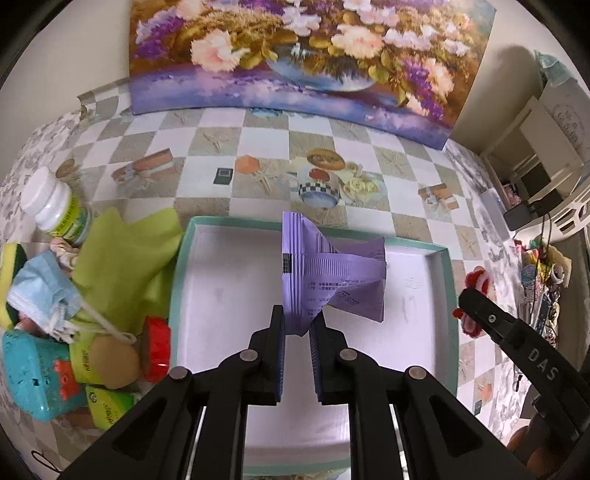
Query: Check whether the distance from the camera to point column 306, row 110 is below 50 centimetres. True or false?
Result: True
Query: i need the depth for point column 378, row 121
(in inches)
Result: About 12.7 inches from the camera.
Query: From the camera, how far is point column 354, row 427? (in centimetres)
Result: Looks like 4.9 centimetres.
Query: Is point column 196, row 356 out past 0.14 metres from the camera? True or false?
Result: True
